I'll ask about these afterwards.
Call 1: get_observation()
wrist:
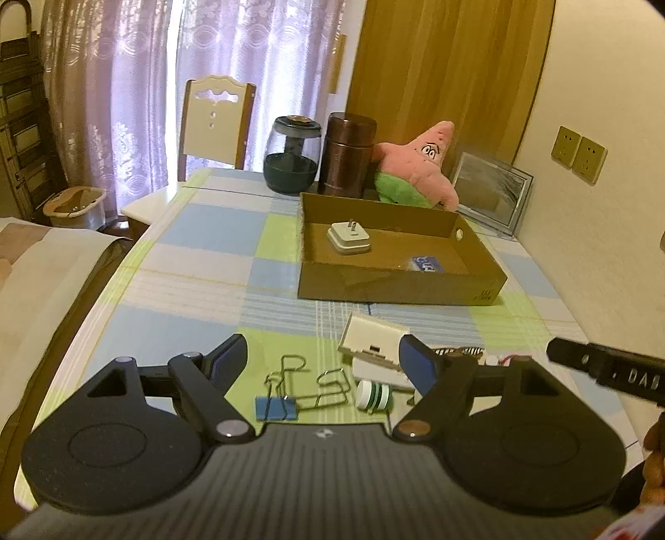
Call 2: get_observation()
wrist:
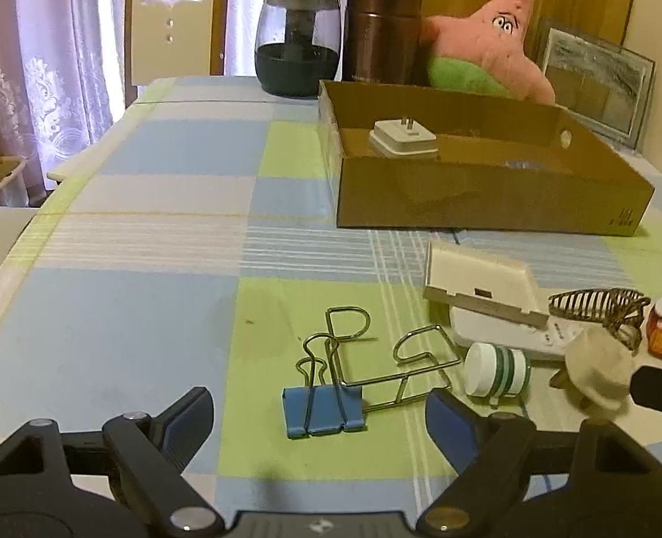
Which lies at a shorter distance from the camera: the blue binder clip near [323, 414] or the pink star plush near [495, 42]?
the blue binder clip

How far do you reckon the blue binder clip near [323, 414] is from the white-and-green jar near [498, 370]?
99 mm

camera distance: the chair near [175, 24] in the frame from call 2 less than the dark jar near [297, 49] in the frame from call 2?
no

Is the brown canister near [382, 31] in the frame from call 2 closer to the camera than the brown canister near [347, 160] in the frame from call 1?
yes

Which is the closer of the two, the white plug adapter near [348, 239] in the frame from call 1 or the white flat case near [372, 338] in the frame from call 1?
the white flat case

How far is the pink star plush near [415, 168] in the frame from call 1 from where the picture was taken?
633 mm

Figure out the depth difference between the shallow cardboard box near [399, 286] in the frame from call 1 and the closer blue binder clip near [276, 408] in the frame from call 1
148 mm

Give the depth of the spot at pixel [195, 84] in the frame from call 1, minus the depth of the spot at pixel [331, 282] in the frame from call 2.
839 mm

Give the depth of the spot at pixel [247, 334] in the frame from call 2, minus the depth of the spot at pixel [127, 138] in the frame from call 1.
-1134 mm

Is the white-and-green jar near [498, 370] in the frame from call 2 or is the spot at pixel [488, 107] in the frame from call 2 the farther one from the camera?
the spot at pixel [488, 107] in the frame from call 2

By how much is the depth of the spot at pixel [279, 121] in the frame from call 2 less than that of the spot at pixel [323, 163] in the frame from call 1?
144 mm

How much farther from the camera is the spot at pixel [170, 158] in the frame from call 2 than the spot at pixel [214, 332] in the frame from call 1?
74 mm

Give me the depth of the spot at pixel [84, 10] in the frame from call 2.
1159 mm

